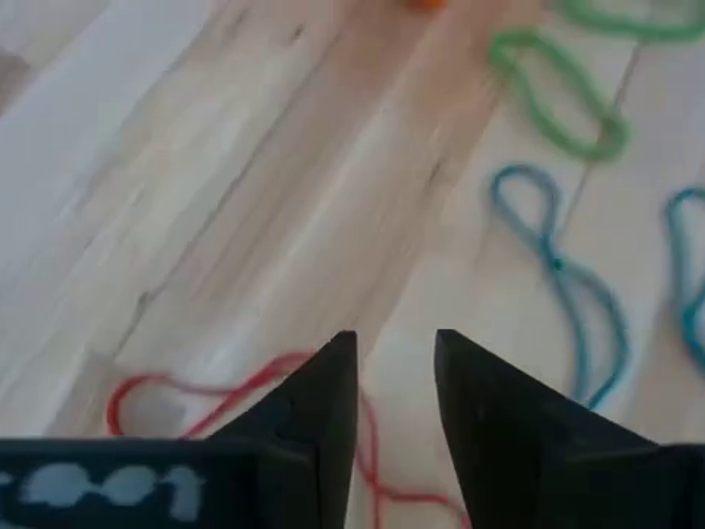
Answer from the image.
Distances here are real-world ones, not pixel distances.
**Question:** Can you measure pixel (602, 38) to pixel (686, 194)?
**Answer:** Around 8.3 cm

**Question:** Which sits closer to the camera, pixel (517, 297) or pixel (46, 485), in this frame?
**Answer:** Pixel (46, 485)

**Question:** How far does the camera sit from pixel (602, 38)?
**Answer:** Around 21.9 cm

